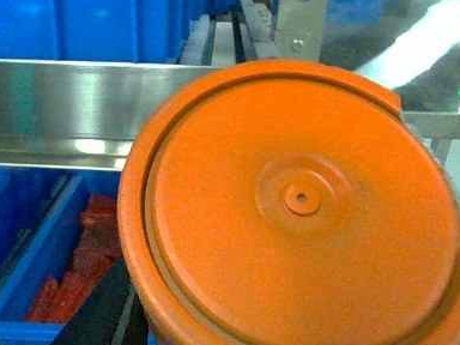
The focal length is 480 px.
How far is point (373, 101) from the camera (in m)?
0.067
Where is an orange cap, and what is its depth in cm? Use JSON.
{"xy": [296, 229], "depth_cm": 6.3}
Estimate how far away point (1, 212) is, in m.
1.022
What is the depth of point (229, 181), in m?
0.063
